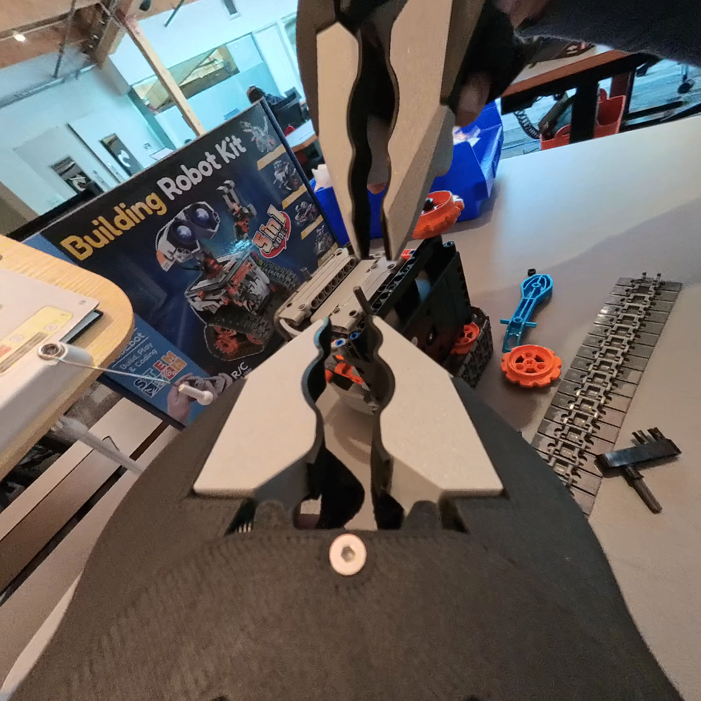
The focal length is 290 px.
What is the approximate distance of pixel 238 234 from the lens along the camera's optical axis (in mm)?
333

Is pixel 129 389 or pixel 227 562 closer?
pixel 227 562

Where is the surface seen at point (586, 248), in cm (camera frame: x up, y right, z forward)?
(10.3, 23.8, 29.6)

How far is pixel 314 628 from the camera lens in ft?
0.14

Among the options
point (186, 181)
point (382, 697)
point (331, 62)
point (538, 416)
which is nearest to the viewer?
point (382, 697)

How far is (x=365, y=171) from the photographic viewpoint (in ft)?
0.50

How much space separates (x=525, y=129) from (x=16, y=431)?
236.1 centimetres

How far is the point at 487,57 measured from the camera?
12.4 centimetres

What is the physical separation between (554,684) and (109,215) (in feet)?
1.19

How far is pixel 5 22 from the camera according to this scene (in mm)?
3831

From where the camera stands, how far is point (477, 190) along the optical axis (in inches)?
15.03

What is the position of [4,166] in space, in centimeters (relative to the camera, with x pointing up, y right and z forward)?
(298.2, -561.1, 477.0)

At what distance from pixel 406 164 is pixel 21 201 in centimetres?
777.8

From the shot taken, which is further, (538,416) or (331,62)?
(538,416)

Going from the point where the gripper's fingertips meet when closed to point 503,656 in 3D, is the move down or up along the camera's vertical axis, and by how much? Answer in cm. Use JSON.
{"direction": "down", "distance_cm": 5.6}

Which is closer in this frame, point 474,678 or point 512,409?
point 474,678

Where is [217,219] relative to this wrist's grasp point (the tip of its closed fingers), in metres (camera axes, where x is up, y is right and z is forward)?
(0.126, -0.144, 0.165)

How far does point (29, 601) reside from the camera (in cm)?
28.3

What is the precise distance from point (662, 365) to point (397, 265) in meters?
0.19

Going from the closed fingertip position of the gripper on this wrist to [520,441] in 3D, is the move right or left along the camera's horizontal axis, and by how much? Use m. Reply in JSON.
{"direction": "right", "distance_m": 0.042}

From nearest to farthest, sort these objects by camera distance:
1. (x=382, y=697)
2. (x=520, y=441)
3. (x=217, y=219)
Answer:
(x=382, y=697) → (x=520, y=441) → (x=217, y=219)

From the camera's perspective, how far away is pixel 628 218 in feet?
0.98

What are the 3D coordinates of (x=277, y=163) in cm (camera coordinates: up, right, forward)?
(22.2, -8.7, 34.9)

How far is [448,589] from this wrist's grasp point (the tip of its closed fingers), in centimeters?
12.0

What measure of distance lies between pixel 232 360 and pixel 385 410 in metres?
0.32

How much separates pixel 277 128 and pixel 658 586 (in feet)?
1.57

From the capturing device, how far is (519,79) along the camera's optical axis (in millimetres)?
1156
